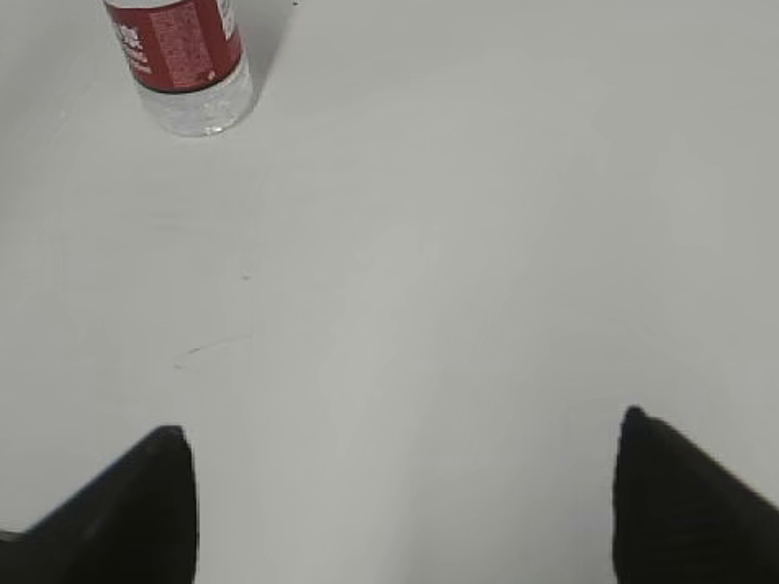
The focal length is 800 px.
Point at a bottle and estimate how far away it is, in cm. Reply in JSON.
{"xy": [175, 33], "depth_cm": 39.5}
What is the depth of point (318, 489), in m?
0.34
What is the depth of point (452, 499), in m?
0.33
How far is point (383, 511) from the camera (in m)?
0.33
